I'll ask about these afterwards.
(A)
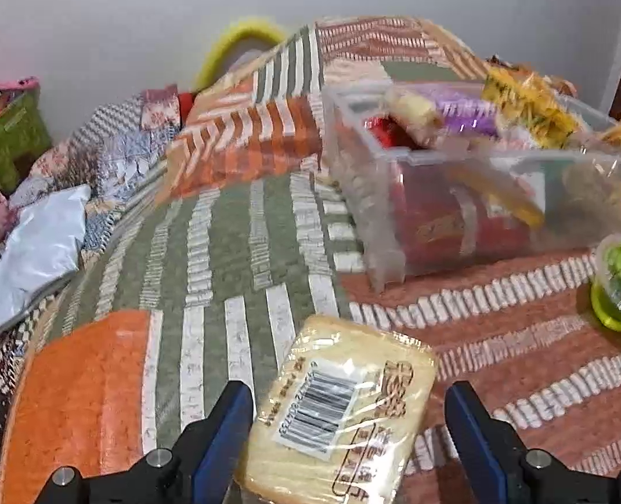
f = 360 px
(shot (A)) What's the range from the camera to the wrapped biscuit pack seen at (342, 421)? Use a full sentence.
Relative to the camera, the wrapped biscuit pack seen at (342, 421) sits at a depth of 0.107 m.
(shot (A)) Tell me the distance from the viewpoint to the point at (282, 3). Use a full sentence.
The depth of the point at (282, 3) is 1.194 m.
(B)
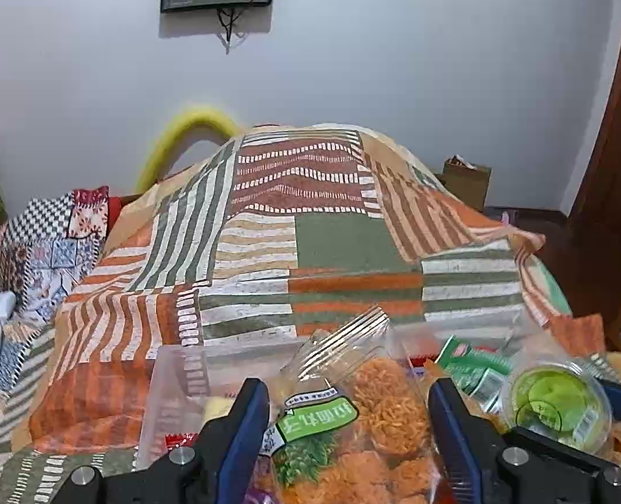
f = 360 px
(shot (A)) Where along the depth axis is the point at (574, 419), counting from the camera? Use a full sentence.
In camera coordinates, the point at (574, 419) has a depth of 0.112 m.
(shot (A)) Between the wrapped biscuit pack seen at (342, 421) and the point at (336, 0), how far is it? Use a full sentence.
The Euclidean distance from the point at (336, 0) to the wrapped biscuit pack seen at (342, 421) measures 1.565 m.
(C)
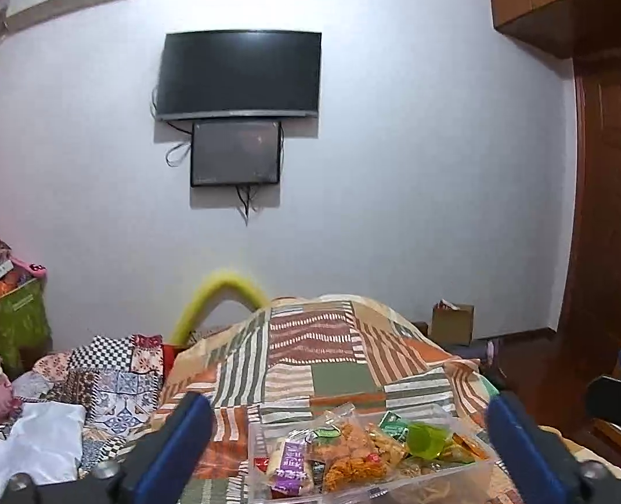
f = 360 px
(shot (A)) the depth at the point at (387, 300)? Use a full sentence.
From the lens, the point at (387, 300) is about 0.176 m away.
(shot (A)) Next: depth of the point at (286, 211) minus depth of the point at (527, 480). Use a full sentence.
Behind the point at (527, 480), at a greater camera distance, sits the point at (286, 211), by 0.179 m.
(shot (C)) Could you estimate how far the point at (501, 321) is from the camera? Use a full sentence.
Seen from the camera, the point at (501, 321) lies at a depth of 2.015 m.
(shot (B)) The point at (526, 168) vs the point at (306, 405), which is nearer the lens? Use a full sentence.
For the point at (526, 168) versus the point at (306, 405), closer to the camera is the point at (306, 405).
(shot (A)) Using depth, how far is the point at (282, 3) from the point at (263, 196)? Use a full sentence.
A string stretched from the point at (282, 3) to the point at (263, 196) would measure 1.364 m.
